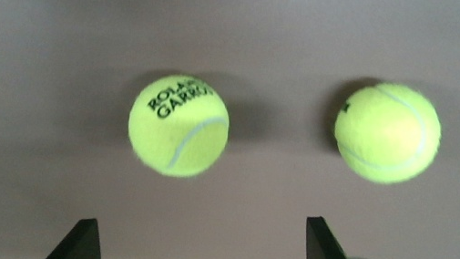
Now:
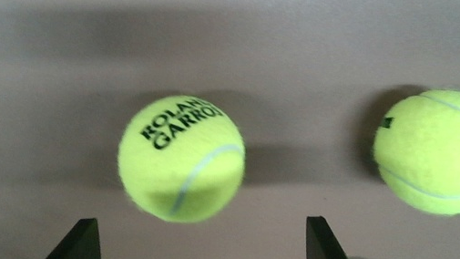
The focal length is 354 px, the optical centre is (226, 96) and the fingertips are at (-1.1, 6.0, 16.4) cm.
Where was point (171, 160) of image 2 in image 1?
[170, 127]
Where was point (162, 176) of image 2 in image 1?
[162, 139]
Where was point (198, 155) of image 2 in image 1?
[191, 124]
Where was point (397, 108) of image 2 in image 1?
[354, 96]
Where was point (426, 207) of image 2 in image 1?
[368, 175]
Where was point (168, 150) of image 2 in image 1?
[168, 119]
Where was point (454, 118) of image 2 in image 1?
[393, 107]
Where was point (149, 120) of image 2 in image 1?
[155, 95]
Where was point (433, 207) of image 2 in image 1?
[372, 176]
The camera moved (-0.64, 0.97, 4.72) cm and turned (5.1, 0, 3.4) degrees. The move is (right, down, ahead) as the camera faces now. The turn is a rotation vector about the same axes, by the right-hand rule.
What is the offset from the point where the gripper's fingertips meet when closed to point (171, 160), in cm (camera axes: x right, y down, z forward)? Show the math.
Same point in image 1: (170, 127)
Lens distortion: small
Without the rotation = (170, 127) rotated by (-5.1, 0, -3.4) degrees = (172, 162)
Parallax in y = 162 − 160 = 2 px, too small to triangulate
Depth ≈ 16.6 cm
Right of the camera = (x − centre x) × depth ÷ focal length = (171 − 226) × 16.6 ÷ 354 = -2.6 cm
Down from the camera = (y − centre y) × depth ÷ focal length = (160 − 96) × 16.6 ÷ 354 = 3.0 cm
From the fingertips = (right, down, depth) − fingertips = (-2.6, 3.0, 16.6) − (-1.1, 6.0, 16.4) = (-1.5, -3.0, 0.2) cm
If I closed now, would that point be between the fingertips? no
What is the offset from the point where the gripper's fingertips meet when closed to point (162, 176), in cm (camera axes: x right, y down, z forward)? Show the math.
Same point in image 1: (162, 139)
Lens distortion: small
Without the rotation = (162, 139) rotated by (-5.1, 0, -3.4) degrees = (165, 175)
Parallax in x = 165 − 162 = 3 px, too small to triangulate
Depth ≈ 16.6 cm
Right of the camera = (x − centre x) × depth ÷ focal length = (162 − 226) × 16.6 ÷ 354 = -3.0 cm
Down from the camera = (y − centre y) × depth ÷ focal length = (176 − 96) × 16.6 ÷ 354 = 3.8 cm
From the fingertips = (right, down, depth) − fingertips = (-3.0, 3.8, 16.6) − (-1.1, 6.0, 16.4) = (-1.9, -2.2, 0.2) cm
If I closed now, would that point be between the fingertips? no
